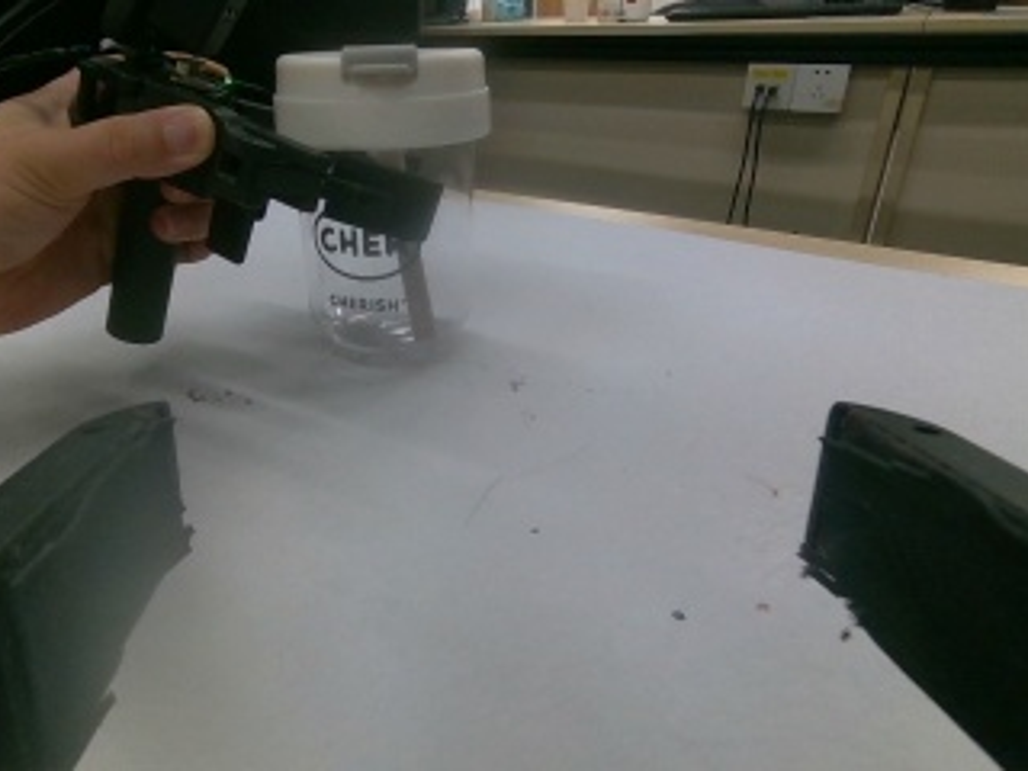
Prompt: How far should the jaws open to grab the lid (cm)? A rough figure will do. Spell it out.
Response: Three centimetres.

Prompt: Roughly how long would you say the lid is (cm)? A rough figure will do. Spell it out.
Response: Eight centimetres.

Prompt: Range to the lid (cm)? A rough figure will do. Spell it out.
Response: Twenty-four centimetres.

